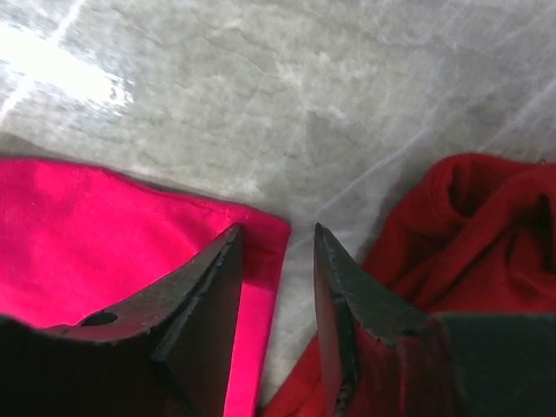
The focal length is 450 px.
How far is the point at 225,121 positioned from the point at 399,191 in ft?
0.192

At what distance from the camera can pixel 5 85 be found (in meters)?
0.133

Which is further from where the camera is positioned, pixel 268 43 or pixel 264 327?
pixel 264 327

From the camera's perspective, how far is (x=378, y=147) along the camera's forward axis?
13.6cm

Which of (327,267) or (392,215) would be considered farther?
(392,215)

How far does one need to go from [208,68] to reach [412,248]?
8.3 centimetres

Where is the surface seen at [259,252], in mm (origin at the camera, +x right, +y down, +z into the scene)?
(-6, 15, 155)

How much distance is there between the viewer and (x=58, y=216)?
0.494 ft

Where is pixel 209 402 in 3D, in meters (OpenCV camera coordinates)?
(-0.014, 0.039, 0.095)

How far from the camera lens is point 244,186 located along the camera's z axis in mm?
145

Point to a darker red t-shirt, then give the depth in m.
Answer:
(514, 218), 0.115 m

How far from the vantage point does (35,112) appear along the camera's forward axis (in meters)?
0.137

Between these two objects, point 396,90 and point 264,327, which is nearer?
point 396,90

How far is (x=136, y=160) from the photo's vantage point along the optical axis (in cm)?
14.3

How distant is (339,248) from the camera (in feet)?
0.393

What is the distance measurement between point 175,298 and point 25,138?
0.290 ft

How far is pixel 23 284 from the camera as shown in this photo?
0.530 feet

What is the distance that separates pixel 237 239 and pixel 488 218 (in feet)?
0.228
